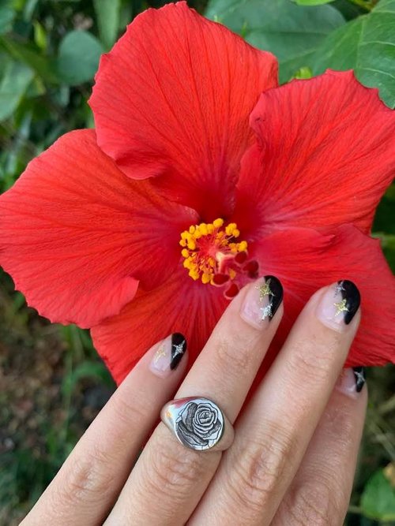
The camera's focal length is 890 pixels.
Q1. Guess how far the silver signet ring near 198,423 is from the lens.
A1. 26.4 cm.

Q2. Guess how far the red petal near 159,322 is from the lens.
A2. 25.9 cm.

Q3. Guess how far the flower center near 216,255 is from the lens.
A3. 25.7 cm.

Q4. Guess how far the green leaf near 78,57 is from the lens.
A4. 36.2 cm.

Q5. Report the longest visible dimension of the silver signet ring near 198,423.
A5. 2.3 cm.

